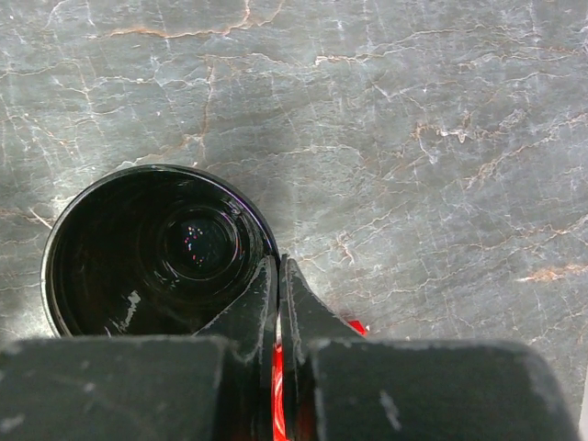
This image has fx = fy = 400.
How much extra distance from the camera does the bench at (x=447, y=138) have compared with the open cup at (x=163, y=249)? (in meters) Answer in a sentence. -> It's 0.074 metres farther away.
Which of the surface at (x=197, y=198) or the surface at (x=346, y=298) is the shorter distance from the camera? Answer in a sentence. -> The surface at (x=197, y=198) is closer to the camera.
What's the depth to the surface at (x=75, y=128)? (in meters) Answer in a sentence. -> The depth is 0.234 metres.
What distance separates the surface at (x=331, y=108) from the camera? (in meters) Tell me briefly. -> Maybe 0.257 metres.
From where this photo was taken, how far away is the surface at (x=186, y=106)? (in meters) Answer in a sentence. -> I'd estimate 0.242 metres.
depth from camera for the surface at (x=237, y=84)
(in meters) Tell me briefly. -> 0.246 metres.
